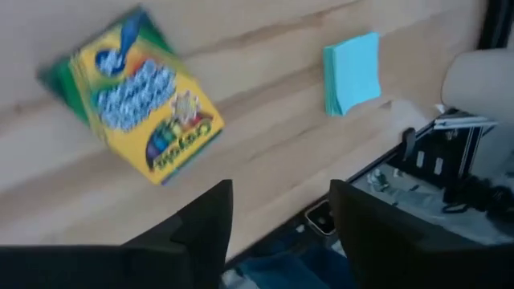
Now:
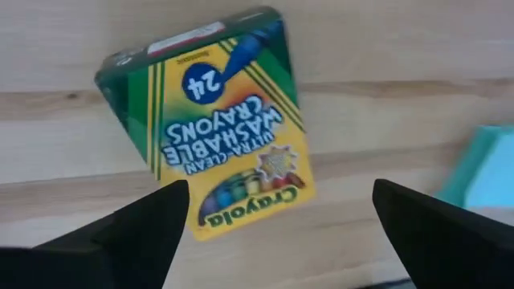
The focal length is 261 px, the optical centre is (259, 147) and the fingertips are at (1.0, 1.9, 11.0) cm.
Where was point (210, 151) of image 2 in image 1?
[133, 110]
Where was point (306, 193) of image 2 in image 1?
[216, 123]
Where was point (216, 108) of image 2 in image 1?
[126, 77]
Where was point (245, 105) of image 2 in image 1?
[145, 69]
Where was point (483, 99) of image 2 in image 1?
[315, 28]
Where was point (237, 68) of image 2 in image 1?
[128, 45]
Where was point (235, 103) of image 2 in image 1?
[137, 69]
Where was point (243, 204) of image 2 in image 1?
[176, 144]
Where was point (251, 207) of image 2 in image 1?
[183, 145]
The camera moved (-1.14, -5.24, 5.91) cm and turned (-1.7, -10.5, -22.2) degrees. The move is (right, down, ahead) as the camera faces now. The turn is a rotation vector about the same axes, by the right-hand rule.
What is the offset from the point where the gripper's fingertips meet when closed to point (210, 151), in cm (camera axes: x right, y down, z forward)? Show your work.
In image 1: (133, 110)
Lens distortion: small
Without the rotation = (133, 110) rotated by (1.7, 10.5, 22.2) degrees = (209, 71)
Disparity in y = 71 - 151 = -80 px
Pixels from centre = 71 - 147 = -76 px
Depth = (focal length × move down - pixels from centre × move ahead) / disparity = (261 × (-5.24) - (-76) × 5.91) / (-80) = (-1367.64 - (-449.16)) / (-80) = -918.48 / (-80) = 11.5 cm
Right of the camera = (x - centre x) × depth / focal length = (210 - 259) × 11.5 / 261 = -2.2 cm
Down from the camera = (y - centre y) × depth / focal length = (151 - 147) × 11.5 / 261 = 0.2 cm
From the fingertips = (right, down, depth) - fingertips = (-2.2, 0.2, 11.5) - (1.0, 1.9, 11.0) = (-3.2, -1.7, 0.5) cm
Between the fingers? maybe
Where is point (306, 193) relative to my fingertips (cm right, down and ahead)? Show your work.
In image 1: (216, 123)
Lens distortion: small
Without the rotation = (216, 123) rotated by (1.7, 10.5, 22.2) degrees = (277, 110)
Disparity in y = 110 - 193 = -83 px
Pixels from centre = 110 - 147 = -37 px
Depth = (focal length × move down - pixels from centre × move ahead) / disparity = (261 × (-5.24) - (-37) × 5.91) / (-83) = (-1367.64 - (-218.67)) / (-83) = -1148.97 / (-83) = 13.8 cm
Right of the camera = (x - centre x) × depth / focal length = (306 - 259) × 13.8 / 261 = 2.5 cm
Down from the camera = (y - centre y) × depth / focal length = (193 - 147) × 13.8 / 261 = 2.4 cm
From the fingertips = (right, down, depth) - fingertips = (2.5, 2.4, 13.8) - (1.0, 1.9, 11.0) = (1.5, 0.5, 2.8) cm
Between the fingers? no
